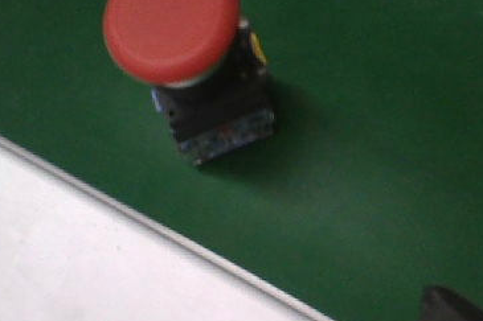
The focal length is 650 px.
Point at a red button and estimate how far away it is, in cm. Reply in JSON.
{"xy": [171, 16], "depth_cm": 17.3}
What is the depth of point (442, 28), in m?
0.234
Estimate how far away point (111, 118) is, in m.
0.252
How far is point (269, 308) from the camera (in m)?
0.285
